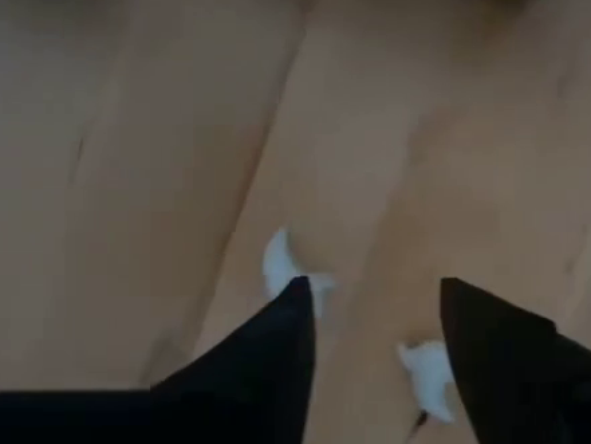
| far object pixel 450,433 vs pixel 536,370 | Pixel 450,433 |
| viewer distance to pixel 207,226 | 0.145 metres |
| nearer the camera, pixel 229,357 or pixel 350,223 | Pixel 229,357 |
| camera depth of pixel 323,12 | 0.139 metres |
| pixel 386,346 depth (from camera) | 0.160 metres |
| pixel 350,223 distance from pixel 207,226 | 0.048 metres |
